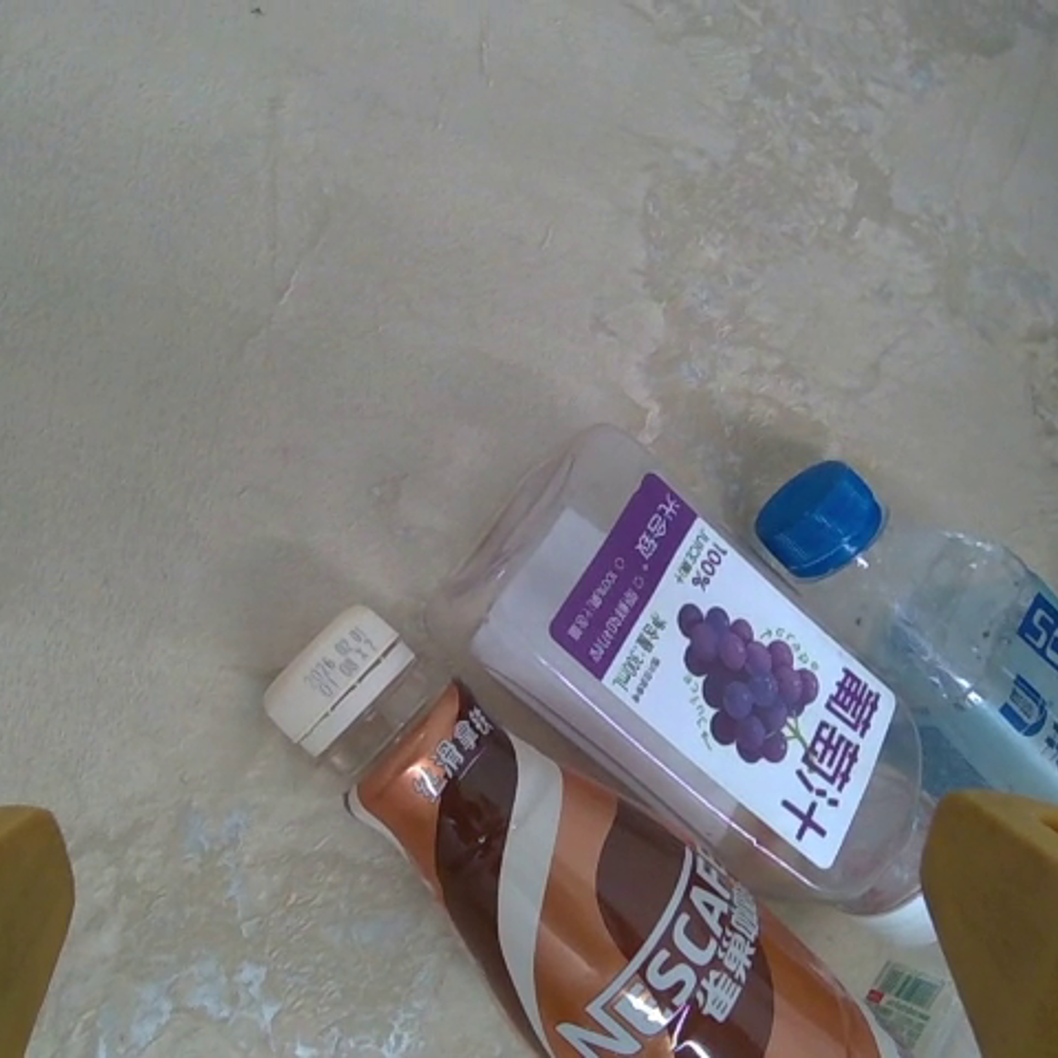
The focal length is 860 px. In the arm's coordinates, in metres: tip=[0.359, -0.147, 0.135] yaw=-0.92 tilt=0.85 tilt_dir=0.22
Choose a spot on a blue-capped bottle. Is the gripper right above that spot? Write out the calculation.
Blue-capped bottle: pixel (1026, 710)
Where the gripper would land: (265, 809)
Offset right in the picture ≈ 0.186 m
Offset up in the picture ≈ 0.025 m
Picture right, in the arm's axes = (cos(yaw), sin(yaw)) = (cos(-0.92), sin(-0.92)) = (0.606, -0.796)
Picture up, in the arm's axes = (-sin(yaw), cos(yaw)) = (0.796, 0.606)
Move = offset right * picture right + offset up * picture up = 0.186 * (0.606, -0.796) + 0.025 * (0.796, 0.606) = (0.133, -0.133) m
New position = tip + move = (0.359, -0.147) + (0.133, -0.133) = (0.492, -0.280) m
Distance to move = sqrt(0.133^2 + (-0.133)^2) = 0.188 m
Lined up (within 0.02 m)? 0.188 >= 0.02, so no
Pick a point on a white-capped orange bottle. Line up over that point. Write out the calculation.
White-capped orange bottle: pixel (613, 937)
Where the gripper would land: (265, 809)
Offset right in the picture ≈ 0.058 m
Offset up in the picture ≈ -0.023 m
Picture right, in the arm's axes = (cos(yaw), sin(yaw)) = (cos(-0.92), sin(-0.92)) = (0.606, -0.796)
Picture up, in the arm's axes = (-sin(yaw), cos(yaw)) = (0.796, 0.606)
Move = offset right * picture right + offset up * picture up = 0.058 * (0.606, -0.796) + (-0.023) * (0.796, 0.606) = (0.017, -0.060) m
New position = tip + move = (0.359, -0.147) + (0.017, -0.060) = (0.376, -0.207) m
Distance to move = sqrt(0.017^2 + (-0.060)^2) = 0.062 m
Lined up before moving (within 0.02 m)? 0.062 >= 0.02, so no
